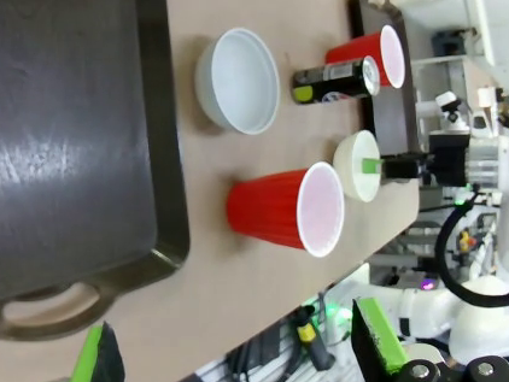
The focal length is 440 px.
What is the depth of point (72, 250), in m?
0.349
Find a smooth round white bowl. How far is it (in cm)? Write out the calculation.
Pixel: (358, 147)
Edges: (355, 134), (358, 199)
Apparent span = sqrt((358 - 355)**2 + (199 - 134)**2) = 65 px
True span ~ 10.3 cm
Depth = focal length * true span / apparent span = 440 * 10.3 / 65 = 69.7 cm
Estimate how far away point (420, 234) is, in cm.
251.3
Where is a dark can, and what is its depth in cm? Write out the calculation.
Pixel: (354, 78)
Edges: (332, 64), (338, 99)
Apparent span = sqrt((338 - 332)**2 + (99 - 64)**2) = 36 px
True span ~ 4.6 cm
Depth = focal length * true span / apparent span = 440 * 4.6 / 36 = 56.2 cm
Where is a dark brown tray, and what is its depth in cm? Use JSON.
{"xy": [13, 157], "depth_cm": 31.5}
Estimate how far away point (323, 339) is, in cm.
91.6
